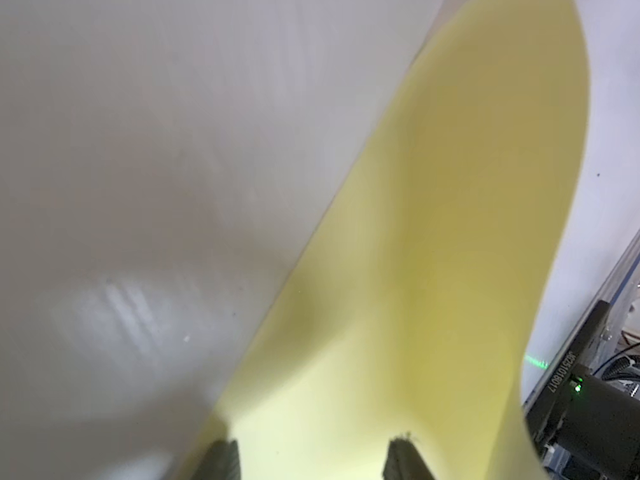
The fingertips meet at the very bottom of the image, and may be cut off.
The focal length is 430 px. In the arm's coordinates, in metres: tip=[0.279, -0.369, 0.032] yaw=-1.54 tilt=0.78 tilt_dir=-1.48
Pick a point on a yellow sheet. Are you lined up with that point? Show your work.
Yellow sheet: at (385, 351)
Spot straight below the gripper: (275, 425)
Gap right in the picture ≈ 0.038 m
Gap up in the picture ≈ 0.001 m
Picture right, in the arm's axes = (cos(yaw), sin(yaw)) = (cos(-1.54), sin(-1.54)) = (0.031, -1.000)
Picture up, in the arm's axes = (-sin(yaw), cos(yaw)) = (1.000, 0.031)
Move = gap right · picture right + gap up · picture up = 0.038 · (0.031, -1.000) + 0.001 · (1.000, 0.031) = (0.002, -0.038) m
New position = tip + move = (0.279, -0.369) + (0.002, -0.038) = (0.281, -0.407) m
Distance to move = √(0.002² + (-0.038)²) = 0.038 m
Lined up (within 0.02 m)? 0.038 ≥ 0.02, so no
